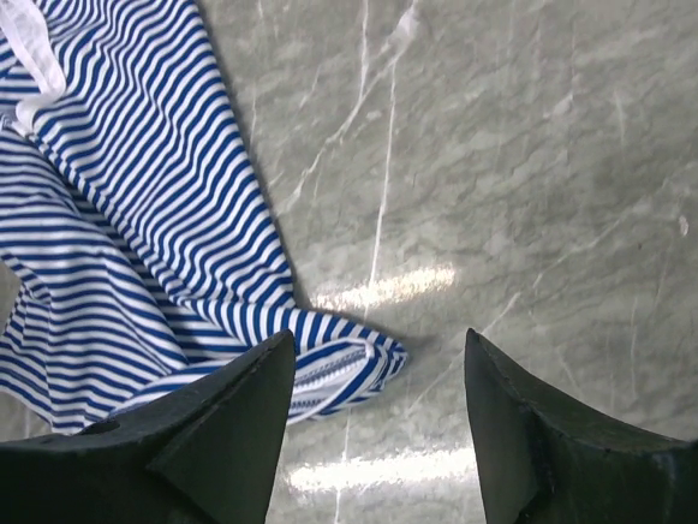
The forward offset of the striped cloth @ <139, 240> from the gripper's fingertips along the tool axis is 154 millimetres.
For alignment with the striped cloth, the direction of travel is left.
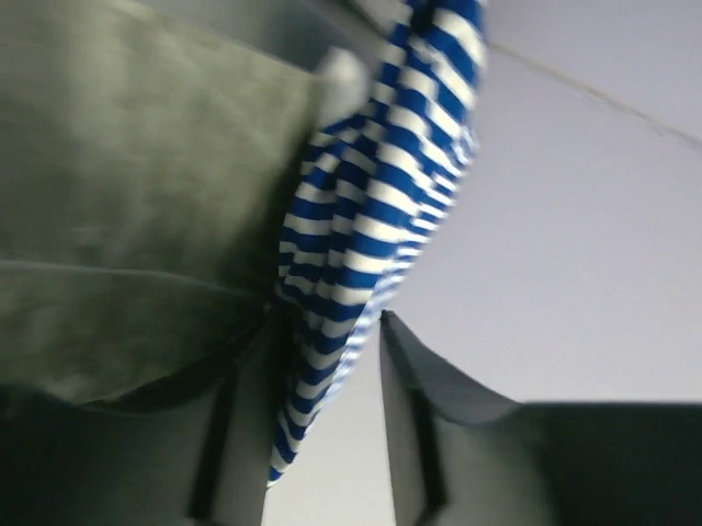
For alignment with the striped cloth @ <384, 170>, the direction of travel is right.
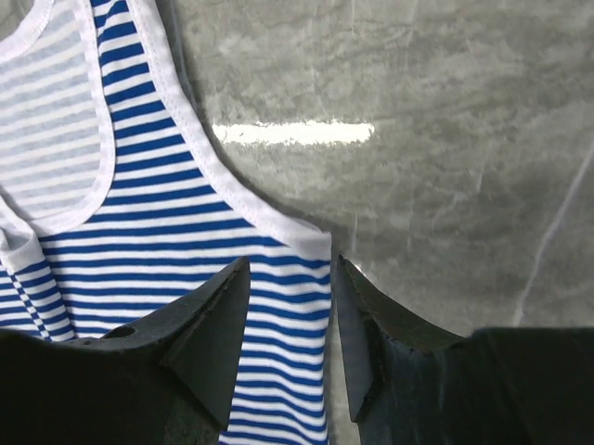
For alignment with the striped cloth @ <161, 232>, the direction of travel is left.
